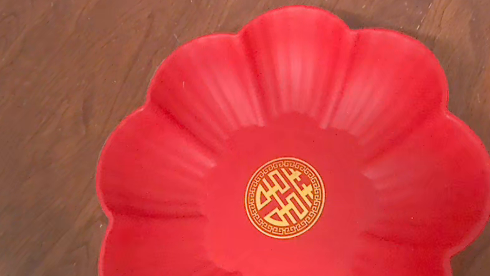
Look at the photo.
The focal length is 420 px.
The distance between the lens and the gold emblem is 13 inches.
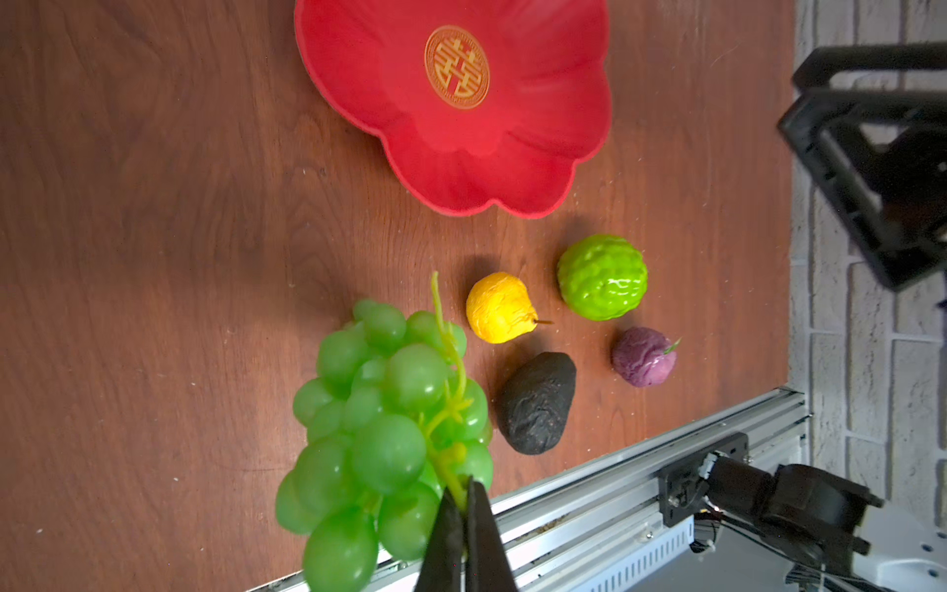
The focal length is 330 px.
The distance between the lens and the bumpy green ball is 11 inches.
